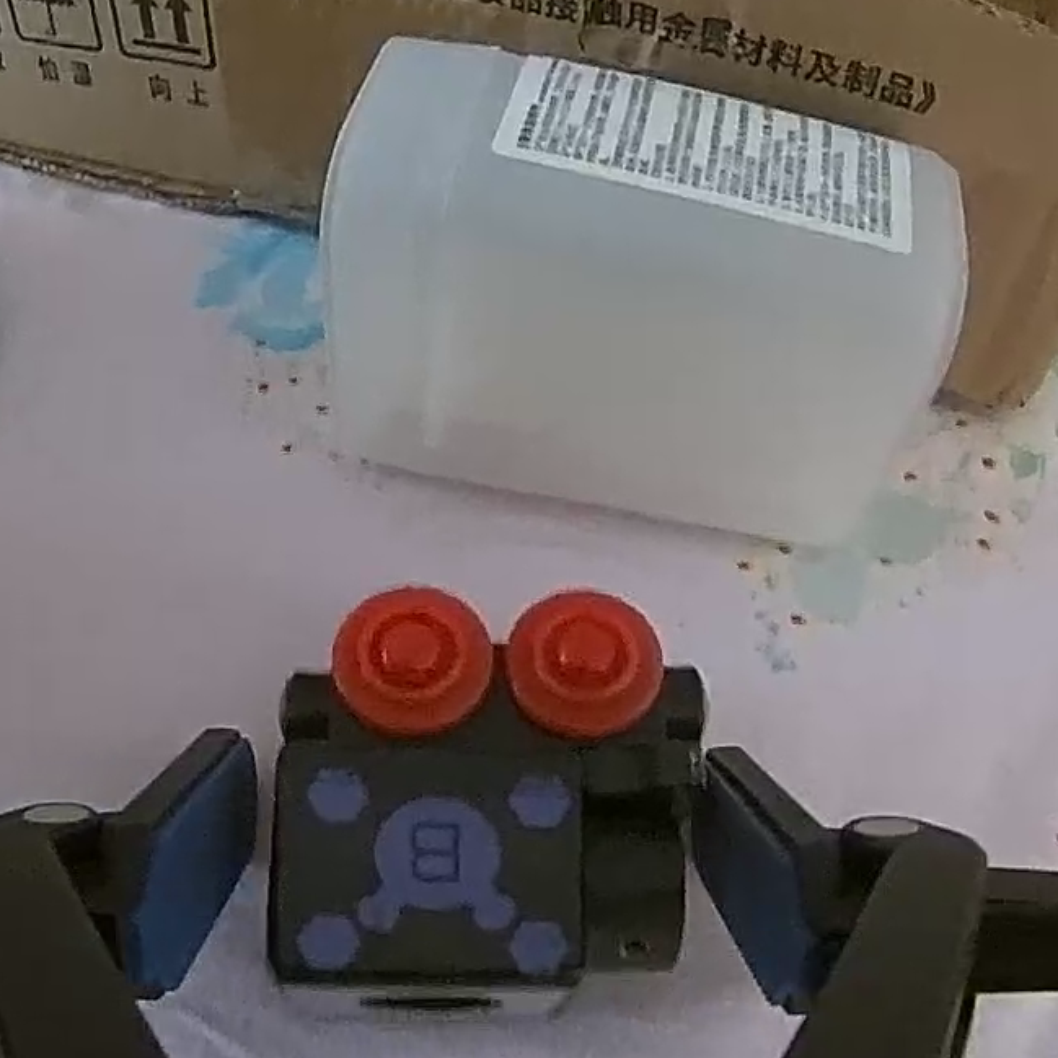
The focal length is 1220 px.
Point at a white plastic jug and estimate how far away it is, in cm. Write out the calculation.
Position in the image: (612, 289)
Edge pixels: (322, 235), (950, 351)
Size in the image = √((950 − 322)² + (351 − 235)²) = 639 px
True size ≈ 8.3 cm
Distance from the camera = focal length × true size / size in the image = 1220 × 8.3 / 639 = 15.8 cm
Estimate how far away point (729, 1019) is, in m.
0.146
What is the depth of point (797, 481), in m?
0.170
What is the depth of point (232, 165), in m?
0.217
